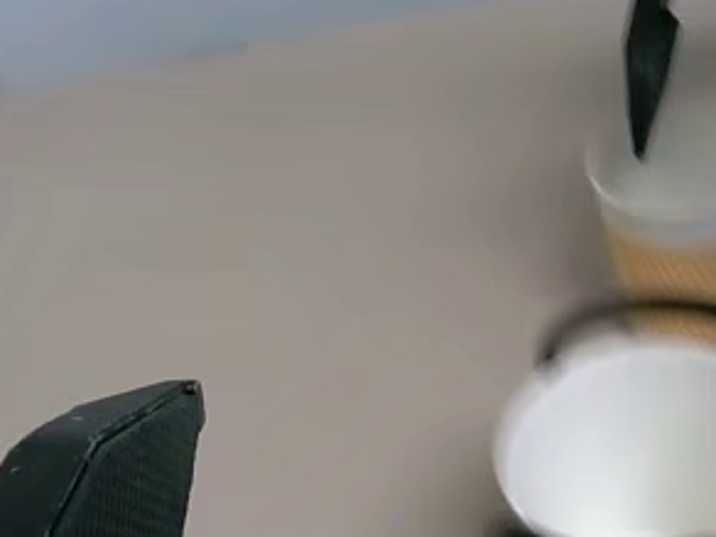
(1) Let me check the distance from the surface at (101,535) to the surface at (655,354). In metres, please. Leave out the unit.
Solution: 0.208
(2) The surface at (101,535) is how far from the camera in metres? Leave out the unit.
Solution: 0.075
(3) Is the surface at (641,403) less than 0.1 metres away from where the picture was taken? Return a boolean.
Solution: false
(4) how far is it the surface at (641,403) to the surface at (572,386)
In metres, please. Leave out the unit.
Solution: 0.020
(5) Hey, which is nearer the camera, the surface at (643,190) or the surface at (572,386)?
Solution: surface at (572,386)
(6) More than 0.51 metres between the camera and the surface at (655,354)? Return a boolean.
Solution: false
